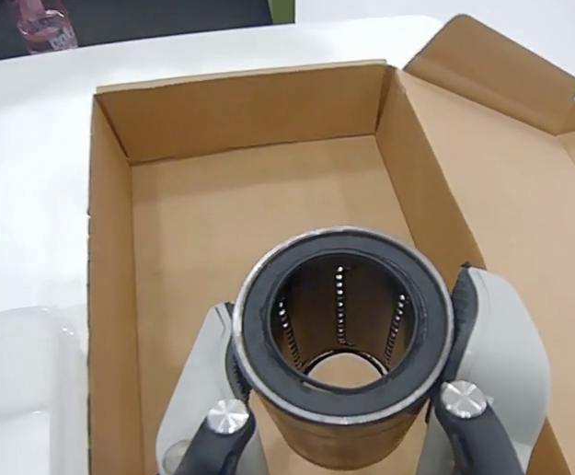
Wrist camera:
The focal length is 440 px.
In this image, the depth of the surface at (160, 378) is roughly 28 centimetres.
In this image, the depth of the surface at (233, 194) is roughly 36 centimetres.
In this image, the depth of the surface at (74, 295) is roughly 32 centimetres.
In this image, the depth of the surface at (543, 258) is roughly 26 centimetres.
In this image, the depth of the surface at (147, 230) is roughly 34 centimetres.
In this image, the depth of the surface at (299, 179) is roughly 36 centimetres.
